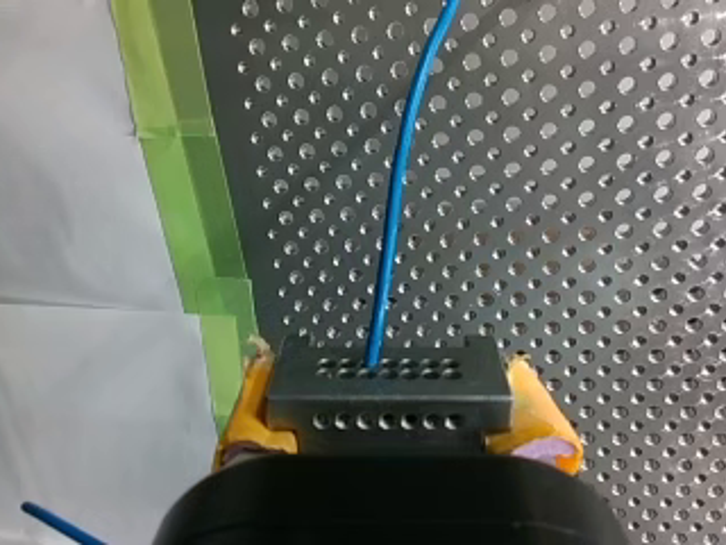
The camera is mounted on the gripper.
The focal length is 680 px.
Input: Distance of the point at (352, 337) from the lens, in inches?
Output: The depth is 17.7 in.
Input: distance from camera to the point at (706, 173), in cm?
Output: About 36.9 cm from the camera.
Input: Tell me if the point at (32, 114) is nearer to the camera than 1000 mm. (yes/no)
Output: yes
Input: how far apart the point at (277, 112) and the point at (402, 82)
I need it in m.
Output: Roughly 0.076 m.
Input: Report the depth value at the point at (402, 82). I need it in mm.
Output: 383 mm, roughly.
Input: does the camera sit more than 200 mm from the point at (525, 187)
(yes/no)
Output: yes
